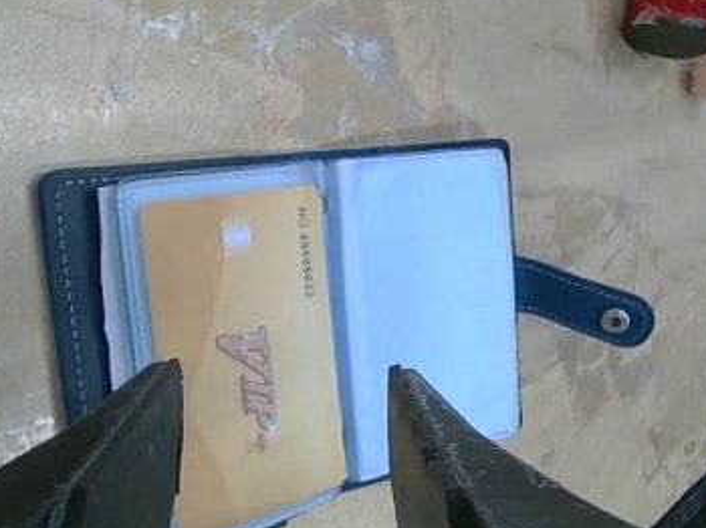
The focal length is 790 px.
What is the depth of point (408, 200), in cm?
24.0
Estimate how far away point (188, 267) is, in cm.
19.1
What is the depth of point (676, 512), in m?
0.396
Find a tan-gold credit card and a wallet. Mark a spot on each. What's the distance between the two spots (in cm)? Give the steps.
Tan-gold credit card: at (234, 260), depth ≈ 20.0 cm
Wallet: at (293, 275), depth ≈ 21.1 cm
Difference in the image plane ≈ 1.5 cm
Depth difference = 21.1 − 20.0 = 1.1 cm
Total distance = √(difference in the image plane² + depth difference²) = √(1.5² + 1.1²) = 1.9 cm
